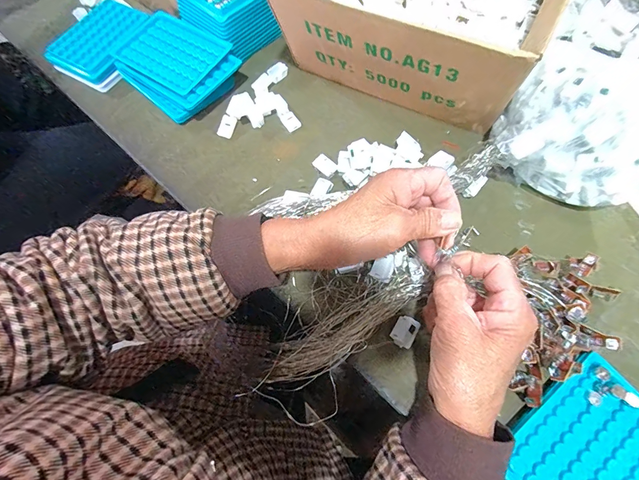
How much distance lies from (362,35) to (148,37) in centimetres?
29.5

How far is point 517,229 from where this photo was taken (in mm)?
360

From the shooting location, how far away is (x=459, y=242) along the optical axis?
1.042ft

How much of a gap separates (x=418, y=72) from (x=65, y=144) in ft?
2.23

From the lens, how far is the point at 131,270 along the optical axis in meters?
0.24

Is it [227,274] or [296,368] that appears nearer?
[227,274]

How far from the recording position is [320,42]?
37.8cm

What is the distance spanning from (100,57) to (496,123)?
1.662 ft

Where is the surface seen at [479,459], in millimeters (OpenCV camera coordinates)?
(108, 148, 227)

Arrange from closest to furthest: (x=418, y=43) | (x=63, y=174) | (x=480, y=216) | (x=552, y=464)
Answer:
(x=552, y=464) < (x=418, y=43) < (x=480, y=216) < (x=63, y=174)

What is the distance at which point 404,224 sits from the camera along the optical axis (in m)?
0.25

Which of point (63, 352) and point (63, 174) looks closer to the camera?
point (63, 352)

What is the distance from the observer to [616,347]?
274 mm

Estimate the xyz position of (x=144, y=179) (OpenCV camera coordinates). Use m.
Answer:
(-0.368, -0.126, 0.708)

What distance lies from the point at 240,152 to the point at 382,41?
0.20 m

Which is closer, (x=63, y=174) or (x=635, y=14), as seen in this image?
(x=635, y=14)

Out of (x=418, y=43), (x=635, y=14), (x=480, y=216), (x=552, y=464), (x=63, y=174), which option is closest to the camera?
(x=552, y=464)

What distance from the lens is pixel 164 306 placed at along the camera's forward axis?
10.10 inches

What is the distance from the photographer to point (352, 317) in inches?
12.42

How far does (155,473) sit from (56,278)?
0.15 meters

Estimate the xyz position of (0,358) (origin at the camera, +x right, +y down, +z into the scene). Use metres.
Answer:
(-0.196, 0.073, 0.207)

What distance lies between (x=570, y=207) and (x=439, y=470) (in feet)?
1.00

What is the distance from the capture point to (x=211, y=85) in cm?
41.3
